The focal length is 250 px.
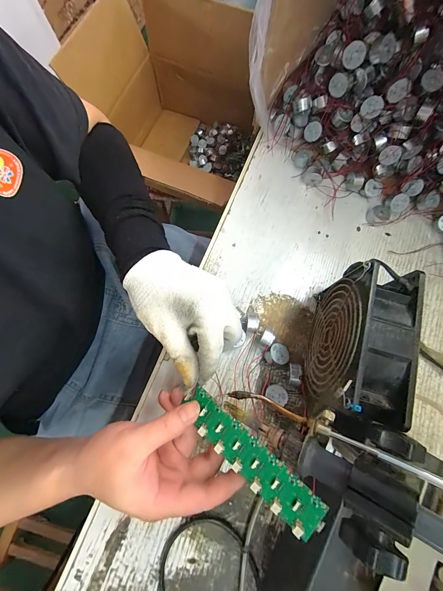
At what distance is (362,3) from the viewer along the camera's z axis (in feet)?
0.892

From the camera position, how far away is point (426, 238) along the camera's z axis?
1.085 feet

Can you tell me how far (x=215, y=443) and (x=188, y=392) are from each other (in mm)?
49

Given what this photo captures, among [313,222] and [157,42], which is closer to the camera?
[313,222]

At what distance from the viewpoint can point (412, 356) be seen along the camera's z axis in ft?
0.599

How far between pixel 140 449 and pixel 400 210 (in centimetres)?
39.9

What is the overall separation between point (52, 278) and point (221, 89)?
0.622 m

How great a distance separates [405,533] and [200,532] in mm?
209

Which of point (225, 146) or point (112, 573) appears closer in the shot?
point (112, 573)

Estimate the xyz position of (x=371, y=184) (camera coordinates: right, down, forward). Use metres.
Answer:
(0.196, -0.145, 0.328)

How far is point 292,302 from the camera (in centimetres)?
31.3

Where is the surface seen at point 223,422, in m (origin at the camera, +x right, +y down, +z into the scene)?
(0.002, 0.113, 0.231)

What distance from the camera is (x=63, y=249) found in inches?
12.20

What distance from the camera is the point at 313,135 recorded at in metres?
0.331

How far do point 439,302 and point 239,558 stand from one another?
0.358m

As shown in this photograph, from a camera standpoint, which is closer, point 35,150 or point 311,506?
point 311,506

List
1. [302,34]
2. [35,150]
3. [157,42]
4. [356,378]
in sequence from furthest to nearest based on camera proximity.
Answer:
1. [157,42]
2. [302,34]
3. [35,150]
4. [356,378]

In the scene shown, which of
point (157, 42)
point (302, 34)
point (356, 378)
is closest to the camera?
point (356, 378)

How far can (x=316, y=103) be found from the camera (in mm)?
316

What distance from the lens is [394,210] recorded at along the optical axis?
0.332 meters

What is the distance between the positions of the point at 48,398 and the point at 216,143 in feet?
2.273

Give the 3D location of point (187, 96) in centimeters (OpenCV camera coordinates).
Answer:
(-9.1, -53.9, 67.2)

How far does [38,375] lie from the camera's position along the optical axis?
33.5cm
